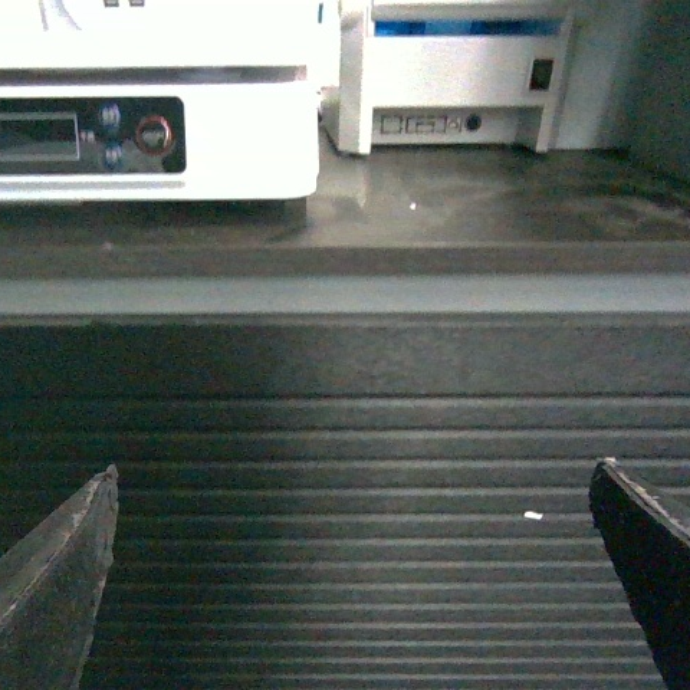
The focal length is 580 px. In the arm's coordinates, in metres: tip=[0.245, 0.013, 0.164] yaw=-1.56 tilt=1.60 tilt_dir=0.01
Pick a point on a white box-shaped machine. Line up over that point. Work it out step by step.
White box-shaped machine: pixel (456, 81)
Going straight down, the gripper lands at: (337, 601)
Error right in the picture ~ 0.105 m
Error up in the picture ~ 0.400 m
Picture right, in the arm's axes = (cos(yaw), sin(yaw)) = (cos(-1.56), sin(-1.56)) = (0.011, -1.000)
Picture up, in the arm's axes = (-sin(yaw), cos(yaw)) = (1.000, 0.011)
Move = error right * picture right + error up * picture up = 0.105 * (0.011, -1.000) + 0.400 * (1.000, 0.011) = (0.401, -0.101) m
Goal = tip + move = (0.245, 0.013) + (0.401, -0.101) = (0.646, -0.088) m
Distance to move = sqrt(0.401**2 + (-0.101)**2) = 0.414 m
Lined up before the move (within 0.02 m)? 0.414 >= 0.02, so no
